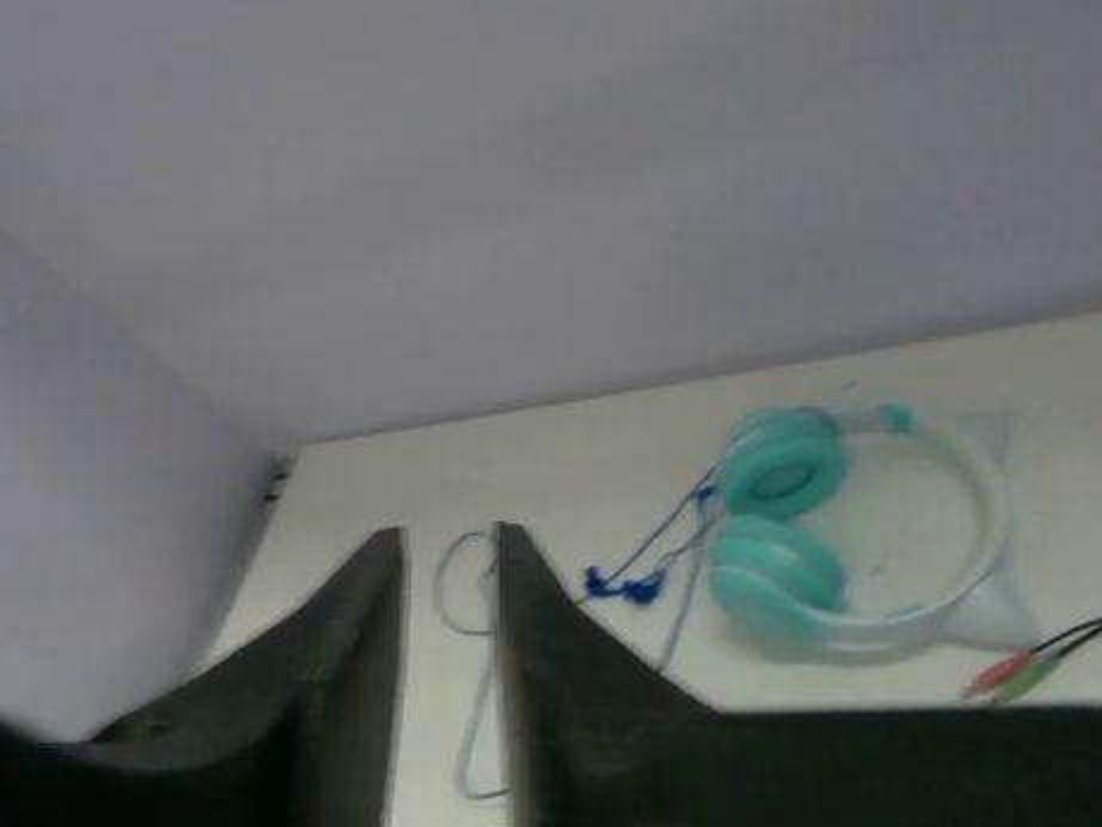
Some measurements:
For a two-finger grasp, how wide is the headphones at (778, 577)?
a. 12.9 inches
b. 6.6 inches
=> b
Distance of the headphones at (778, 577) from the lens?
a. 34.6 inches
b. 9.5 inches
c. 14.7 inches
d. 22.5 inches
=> d
